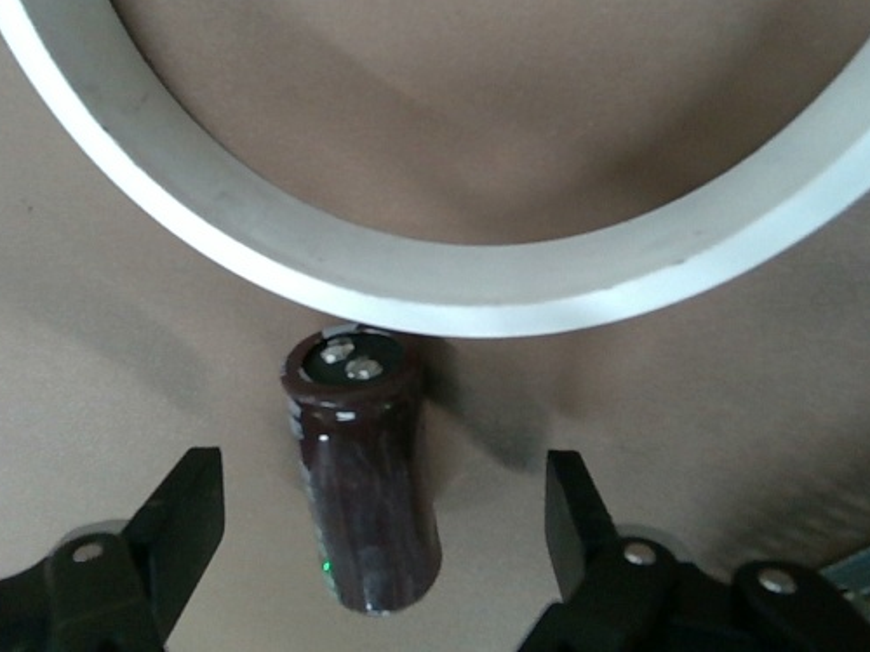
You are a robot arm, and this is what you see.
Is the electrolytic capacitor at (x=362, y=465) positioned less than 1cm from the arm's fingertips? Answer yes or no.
no
